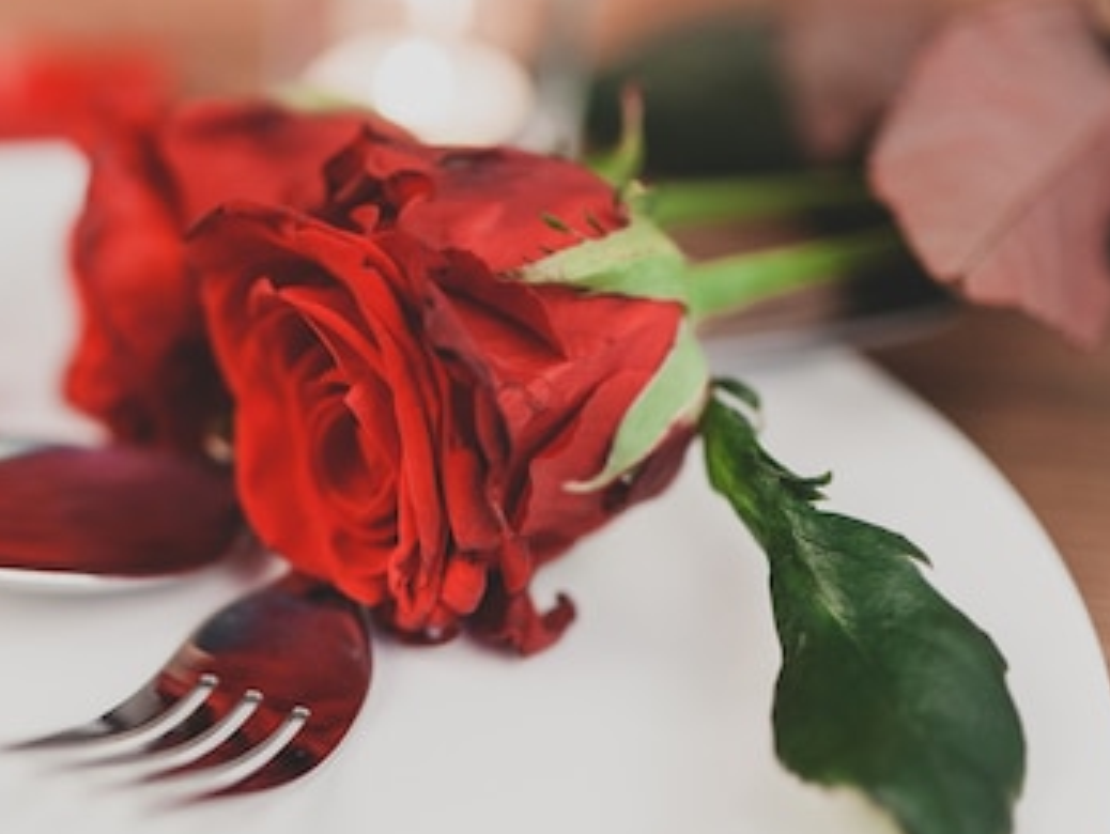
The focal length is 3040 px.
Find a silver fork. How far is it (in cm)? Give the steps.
Pixel: (242, 694)
Opposite edges: (14, 745), (370, 636)
Span in pixels = √((370 − 14)² + (745 − 636)²) = 372 px
True span ≈ 4.4 cm
Distance from the camera = focal length × true span / span in pixels = 3040 × 4.4 / 372 = 36.0 cm
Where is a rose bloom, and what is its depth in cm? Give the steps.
Pixel: (428, 380)
Opposite edges: (344, 129), (524, 649)
Span in pixels = √((524 − 344)² + (649 − 129)²) = 550 px
True span ≈ 6.4 cm
Distance from the camera = focal length × true span / span in pixels = 3040 × 6.4 / 550 = 35.4 cm
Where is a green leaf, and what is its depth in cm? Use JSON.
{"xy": [877, 665], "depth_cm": 33.6}
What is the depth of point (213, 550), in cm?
38.7
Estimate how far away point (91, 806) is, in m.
0.350
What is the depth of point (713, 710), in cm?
36.6
